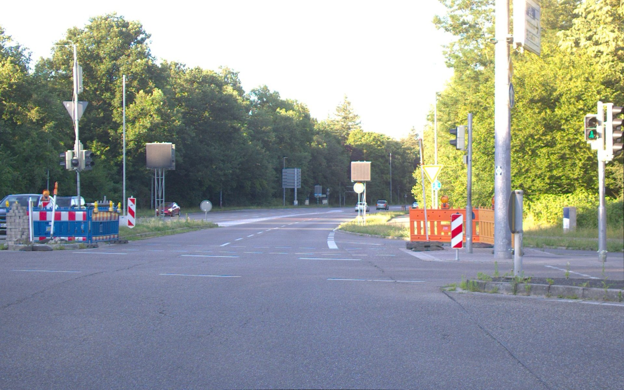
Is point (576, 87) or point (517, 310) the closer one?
point (517, 310)

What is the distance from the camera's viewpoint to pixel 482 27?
71543 mm

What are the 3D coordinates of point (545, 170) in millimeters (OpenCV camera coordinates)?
(10778, -934, 50855)

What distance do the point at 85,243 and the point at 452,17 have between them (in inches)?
1820

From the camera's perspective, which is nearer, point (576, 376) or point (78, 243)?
point (576, 376)

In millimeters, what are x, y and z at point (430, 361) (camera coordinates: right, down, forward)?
(1002, 1409, 9245)

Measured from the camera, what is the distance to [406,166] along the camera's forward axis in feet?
145

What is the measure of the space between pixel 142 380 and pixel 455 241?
16977 mm

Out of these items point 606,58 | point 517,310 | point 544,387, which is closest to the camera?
point 544,387

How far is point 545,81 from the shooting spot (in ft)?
171

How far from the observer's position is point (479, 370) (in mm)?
8849

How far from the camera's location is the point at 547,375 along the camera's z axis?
8677mm

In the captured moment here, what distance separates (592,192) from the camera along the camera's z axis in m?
49.3

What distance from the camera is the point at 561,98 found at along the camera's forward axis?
53.1 meters

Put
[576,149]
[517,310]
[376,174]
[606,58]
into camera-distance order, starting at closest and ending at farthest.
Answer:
[517,310]
[576,149]
[606,58]
[376,174]

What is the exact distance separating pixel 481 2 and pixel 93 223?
142 feet

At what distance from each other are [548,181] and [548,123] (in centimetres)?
277

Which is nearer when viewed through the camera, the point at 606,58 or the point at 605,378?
the point at 605,378

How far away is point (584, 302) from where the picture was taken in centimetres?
1415

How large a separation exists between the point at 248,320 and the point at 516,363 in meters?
3.64

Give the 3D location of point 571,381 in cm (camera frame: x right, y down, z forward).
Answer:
(198, 142, 840)

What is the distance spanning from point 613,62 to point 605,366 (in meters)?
49.4

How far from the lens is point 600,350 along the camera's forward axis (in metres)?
9.96
